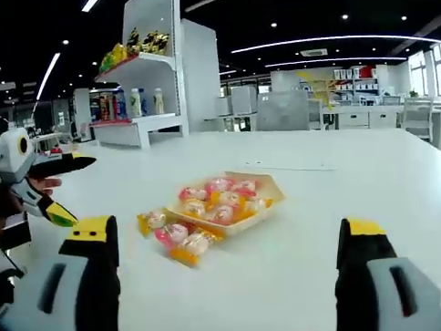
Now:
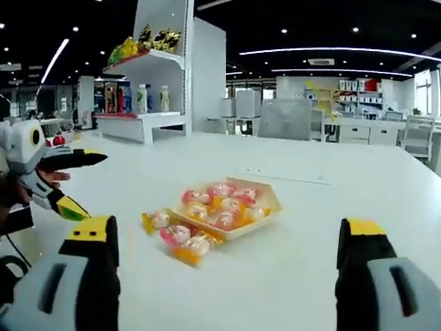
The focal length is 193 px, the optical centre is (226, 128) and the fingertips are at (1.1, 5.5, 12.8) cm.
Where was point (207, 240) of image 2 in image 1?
[205, 237]
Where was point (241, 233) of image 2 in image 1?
[242, 228]
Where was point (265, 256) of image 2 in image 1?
[269, 250]
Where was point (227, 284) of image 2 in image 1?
[229, 284]
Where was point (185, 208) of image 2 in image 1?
[181, 205]
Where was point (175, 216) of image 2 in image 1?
[171, 215]
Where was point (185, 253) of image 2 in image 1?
[182, 254]
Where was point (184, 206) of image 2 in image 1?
[181, 203]
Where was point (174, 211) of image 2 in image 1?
[170, 209]
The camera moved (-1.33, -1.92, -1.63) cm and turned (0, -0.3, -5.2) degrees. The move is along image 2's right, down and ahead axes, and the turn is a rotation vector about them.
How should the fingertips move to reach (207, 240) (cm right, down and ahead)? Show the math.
Match in image 1: (205, 237)
Lens distortion: too large to triangulate
Estimated depth ≈ 25.0 cm
Right of the camera ≈ -2.8 cm
Down from the camera ≈ 16.5 cm
Offset = (right, down, depth) - fingertips = (-2.8, 16.5, 25.0) - (1.1, 5.5, 12.8) = (-3.9, 11.0, 12.2) cm
Between the fingers? no
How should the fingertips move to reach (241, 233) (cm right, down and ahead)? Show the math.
Match in image 1: (242, 228)
Lens distortion: too large to triangulate
Estimated depth ≈ 26.8 cm
Right of the camera ≈ 2.4 cm
Down from the camera ≈ 16.4 cm
Offset = (right, down, depth) - fingertips = (2.4, 16.4, 26.8) - (1.1, 5.5, 12.8) = (1.3, 10.9, 14.0) cm
Between the fingers? no
